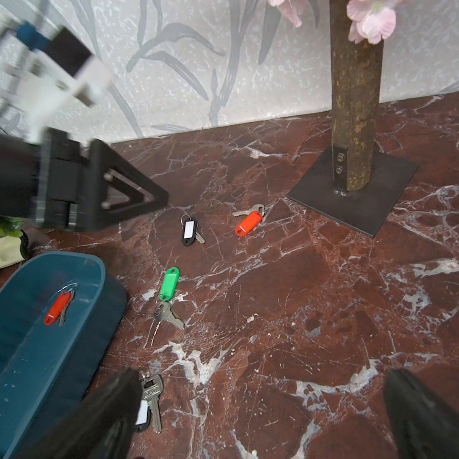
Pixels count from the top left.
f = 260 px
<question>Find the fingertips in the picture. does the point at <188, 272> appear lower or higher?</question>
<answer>higher</answer>
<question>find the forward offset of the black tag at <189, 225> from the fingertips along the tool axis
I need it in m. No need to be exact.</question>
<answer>0.31m</answer>
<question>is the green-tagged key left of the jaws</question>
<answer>yes</answer>
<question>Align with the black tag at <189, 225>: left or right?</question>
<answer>left</answer>
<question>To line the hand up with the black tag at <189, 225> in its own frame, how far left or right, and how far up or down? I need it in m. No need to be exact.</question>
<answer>left by 0.12m and down by 0.09m</answer>
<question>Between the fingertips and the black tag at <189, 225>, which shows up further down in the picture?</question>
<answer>the fingertips</answer>
